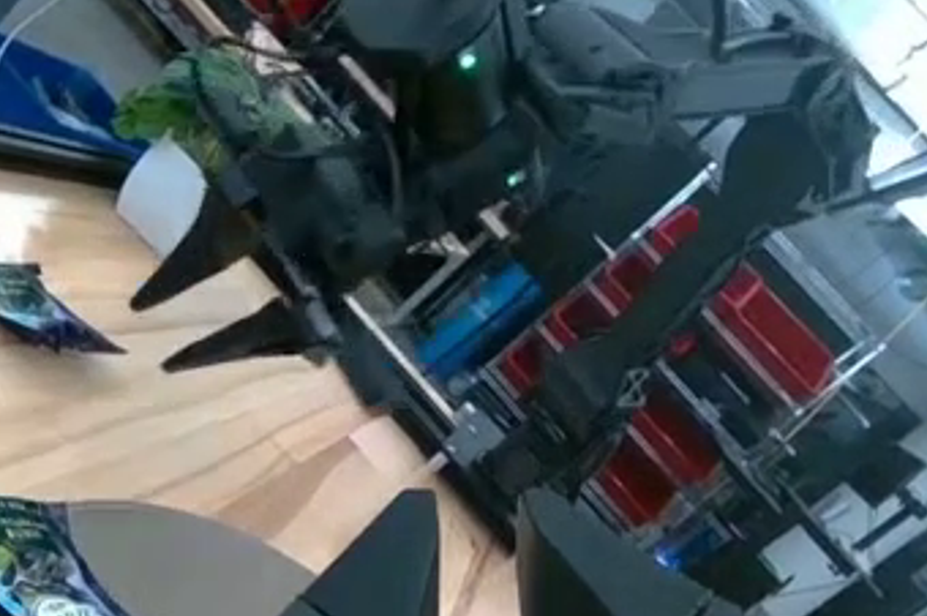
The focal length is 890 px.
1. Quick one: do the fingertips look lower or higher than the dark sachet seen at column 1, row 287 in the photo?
lower
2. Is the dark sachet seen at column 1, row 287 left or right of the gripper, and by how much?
0.206 meters to the left
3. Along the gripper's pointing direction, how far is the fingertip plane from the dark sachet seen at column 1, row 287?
~0.322 meters
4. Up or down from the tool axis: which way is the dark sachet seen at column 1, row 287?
down
